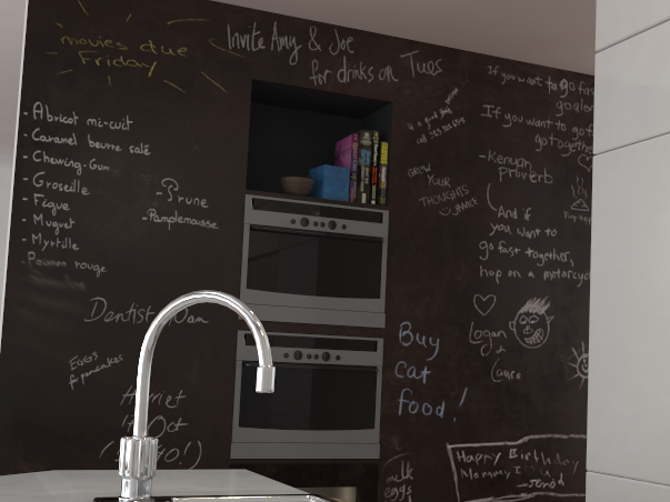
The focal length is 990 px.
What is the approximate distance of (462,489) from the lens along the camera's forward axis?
12.8 feet

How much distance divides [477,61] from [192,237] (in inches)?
56.0

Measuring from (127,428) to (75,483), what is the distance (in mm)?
1340

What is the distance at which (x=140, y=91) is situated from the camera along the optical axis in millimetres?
3576

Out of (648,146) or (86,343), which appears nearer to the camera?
(648,146)

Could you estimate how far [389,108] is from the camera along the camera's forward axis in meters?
3.96

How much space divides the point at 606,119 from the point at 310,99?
1.47 metres

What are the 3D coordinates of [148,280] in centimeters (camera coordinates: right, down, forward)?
(-66, 10, 352)

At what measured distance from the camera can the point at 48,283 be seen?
11.1 feet

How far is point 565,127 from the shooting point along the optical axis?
167 inches

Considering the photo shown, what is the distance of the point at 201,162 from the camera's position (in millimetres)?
3632

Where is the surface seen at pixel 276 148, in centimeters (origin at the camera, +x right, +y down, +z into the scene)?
(-24, -42, 409)

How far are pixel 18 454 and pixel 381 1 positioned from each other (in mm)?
2018

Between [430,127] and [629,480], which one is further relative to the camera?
[430,127]

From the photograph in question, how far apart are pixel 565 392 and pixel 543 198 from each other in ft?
2.73

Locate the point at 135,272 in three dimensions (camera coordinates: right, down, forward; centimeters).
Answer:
(-70, 8, 351)

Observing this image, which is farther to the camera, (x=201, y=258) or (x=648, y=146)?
(x=201, y=258)

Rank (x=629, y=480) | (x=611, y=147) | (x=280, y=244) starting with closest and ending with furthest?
(x=629, y=480) → (x=611, y=147) → (x=280, y=244)

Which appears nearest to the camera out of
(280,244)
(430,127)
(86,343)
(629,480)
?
(629,480)

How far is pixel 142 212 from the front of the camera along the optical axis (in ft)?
11.6

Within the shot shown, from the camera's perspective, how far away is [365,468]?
3.73m

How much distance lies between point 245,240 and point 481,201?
3.37 ft

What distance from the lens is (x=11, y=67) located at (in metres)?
4.72
